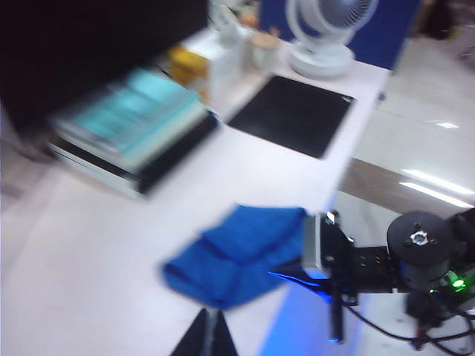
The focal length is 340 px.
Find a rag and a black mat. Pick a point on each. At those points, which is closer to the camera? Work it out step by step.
Rag: pixel (237, 252), depth ≈ 55.9 cm
Black mat: pixel (293, 111), depth ≈ 91.6 cm
Depths: 55.9 < 91.6
Closer: rag
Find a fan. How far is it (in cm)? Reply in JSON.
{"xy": [323, 37], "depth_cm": 100.3}
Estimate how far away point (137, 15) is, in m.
0.618
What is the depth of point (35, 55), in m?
0.466
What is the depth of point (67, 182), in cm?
67.8
